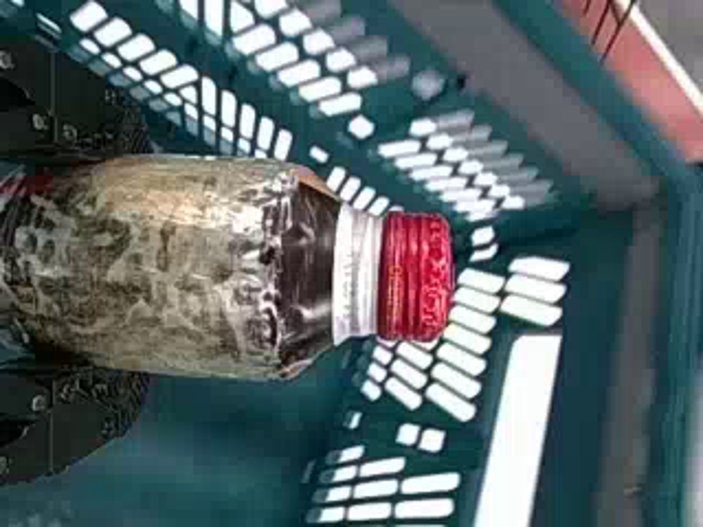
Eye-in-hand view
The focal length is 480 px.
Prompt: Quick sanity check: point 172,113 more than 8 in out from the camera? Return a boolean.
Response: true

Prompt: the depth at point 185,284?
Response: 12.6 cm

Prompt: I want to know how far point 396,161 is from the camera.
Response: 28.4 cm

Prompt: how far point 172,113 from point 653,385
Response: 30.5 cm

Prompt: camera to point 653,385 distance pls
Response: 20.4 cm

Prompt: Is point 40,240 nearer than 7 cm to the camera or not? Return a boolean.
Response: false

